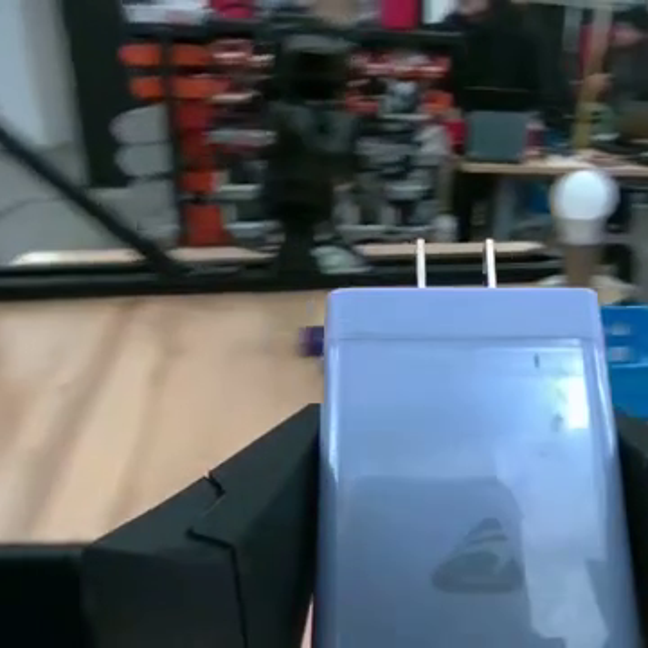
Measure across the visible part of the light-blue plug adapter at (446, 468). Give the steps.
True span ≈ 4.3 cm
Endpoints: (319, 468), (620, 468)
Span in pixels = 620 - 319 = 301 px
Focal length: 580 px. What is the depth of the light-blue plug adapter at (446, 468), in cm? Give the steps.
Depth = focal length · true span / span in pixels = 580 · 4.3 / 301 = 8.3 cm
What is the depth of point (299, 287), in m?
0.678
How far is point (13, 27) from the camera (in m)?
3.925
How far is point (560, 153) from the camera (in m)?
2.354
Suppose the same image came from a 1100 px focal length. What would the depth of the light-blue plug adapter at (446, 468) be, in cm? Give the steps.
Depth = focal length · true span / span in pixels = 1100 · 4.3 / 301 = 15.7 cm
